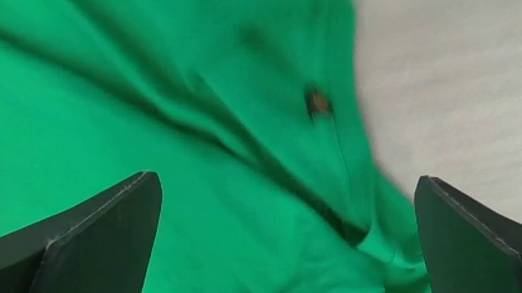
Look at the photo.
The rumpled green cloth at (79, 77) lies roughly 194 millimeters from the fingertips.
